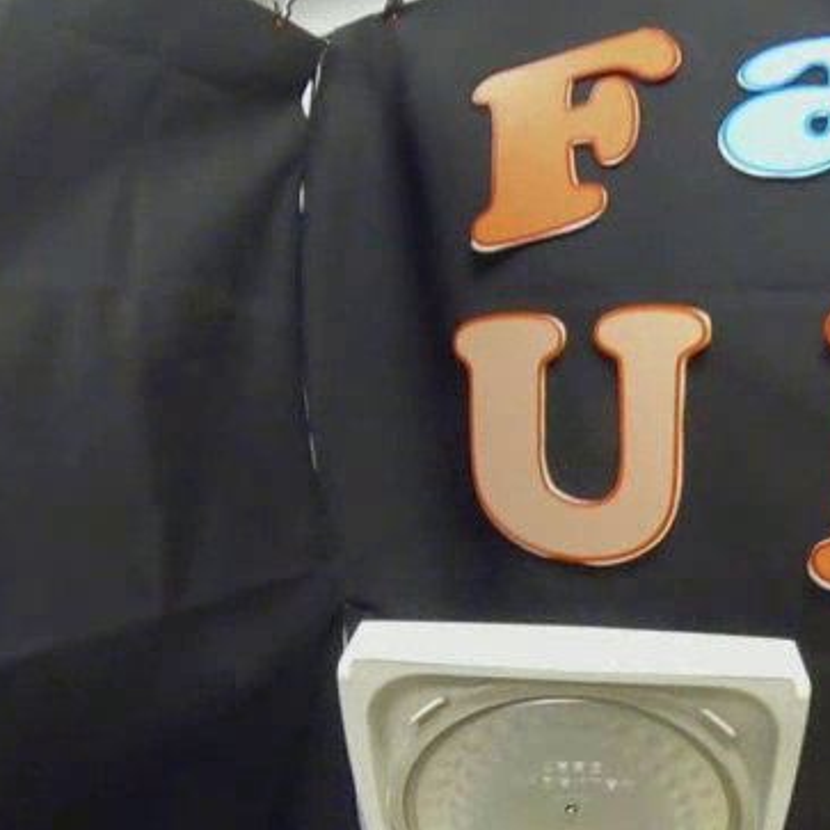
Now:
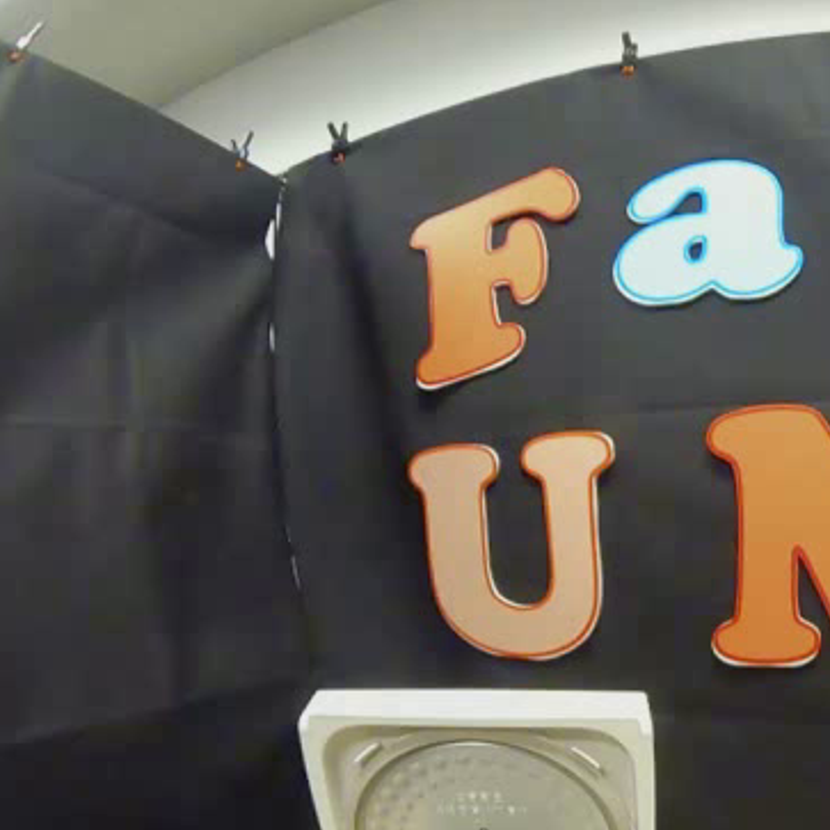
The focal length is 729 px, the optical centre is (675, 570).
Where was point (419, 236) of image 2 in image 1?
[484, 91]
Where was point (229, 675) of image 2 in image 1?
[227, 574]
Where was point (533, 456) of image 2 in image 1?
[610, 330]
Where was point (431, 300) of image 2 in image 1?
[494, 157]
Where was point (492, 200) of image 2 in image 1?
[575, 56]
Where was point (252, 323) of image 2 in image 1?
[281, 181]
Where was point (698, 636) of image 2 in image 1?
[792, 552]
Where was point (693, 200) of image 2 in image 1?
[817, 72]
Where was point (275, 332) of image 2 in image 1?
[306, 192]
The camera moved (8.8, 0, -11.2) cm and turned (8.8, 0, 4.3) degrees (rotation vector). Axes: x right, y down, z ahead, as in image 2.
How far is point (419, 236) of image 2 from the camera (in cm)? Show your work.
In image 1: (484, 91)
Lens distortion: too large to triangulate
Estimated depth: about 96.5 cm
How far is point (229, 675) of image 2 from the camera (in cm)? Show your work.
In image 1: (227, 574)
Lens distortion: too large to triangulate
Estimated depth: about 84.7 cm
